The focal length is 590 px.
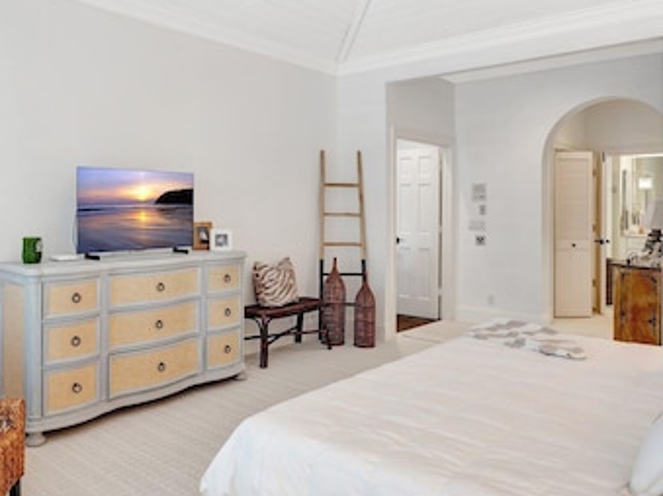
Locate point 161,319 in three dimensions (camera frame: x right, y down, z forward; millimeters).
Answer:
(-1144, 474, 3846)

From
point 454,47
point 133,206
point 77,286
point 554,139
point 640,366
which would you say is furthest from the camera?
point 554,139

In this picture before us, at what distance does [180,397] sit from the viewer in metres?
4.05

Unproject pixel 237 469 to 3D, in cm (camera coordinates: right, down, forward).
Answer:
(-29, 67, 179)

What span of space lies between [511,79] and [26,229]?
5.42 m

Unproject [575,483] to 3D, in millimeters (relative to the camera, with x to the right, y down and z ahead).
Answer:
(592, 580, 1585)

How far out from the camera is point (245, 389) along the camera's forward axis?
4.30 metres

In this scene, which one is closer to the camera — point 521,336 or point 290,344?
point 521,336

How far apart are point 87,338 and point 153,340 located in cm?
51

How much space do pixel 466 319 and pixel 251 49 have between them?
4.03 metres

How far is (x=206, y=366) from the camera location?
4.23 m

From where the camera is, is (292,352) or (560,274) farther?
(560,274)

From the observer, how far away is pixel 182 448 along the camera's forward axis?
323cm

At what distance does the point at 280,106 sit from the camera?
17.9ft

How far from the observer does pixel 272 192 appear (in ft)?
17.8

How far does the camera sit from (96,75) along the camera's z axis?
3.90m

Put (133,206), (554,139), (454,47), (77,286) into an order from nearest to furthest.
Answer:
(77,286)
(133,206)
(454,47)
(554,139)

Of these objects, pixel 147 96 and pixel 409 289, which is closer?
pixel 147 96

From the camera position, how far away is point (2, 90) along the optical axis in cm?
339

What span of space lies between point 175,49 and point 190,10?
1.04 ft

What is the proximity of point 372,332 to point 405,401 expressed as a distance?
3.58 m

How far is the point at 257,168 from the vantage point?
17.2ft

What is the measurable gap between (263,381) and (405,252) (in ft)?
11.4
